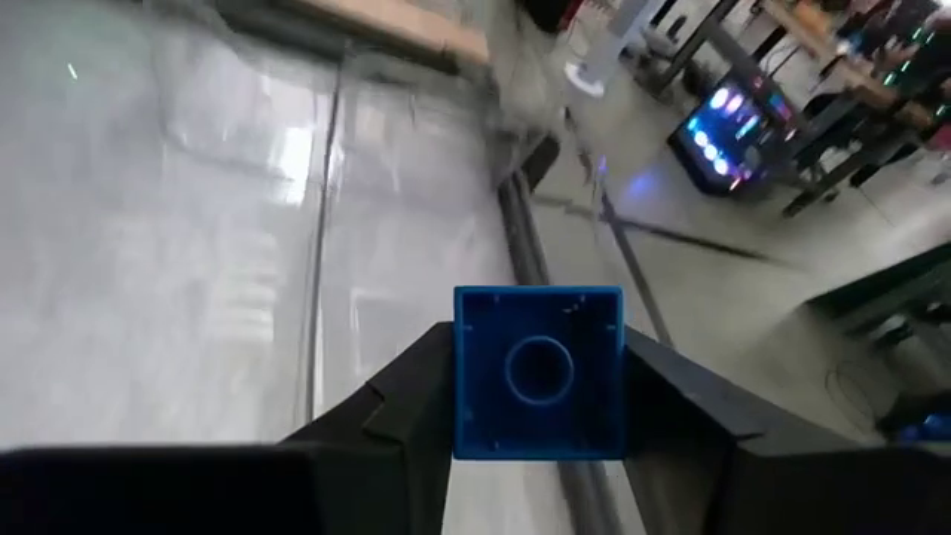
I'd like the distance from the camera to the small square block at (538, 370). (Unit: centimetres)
~9.1 centimetres.
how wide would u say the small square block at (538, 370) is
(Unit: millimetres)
~31 millimetres.
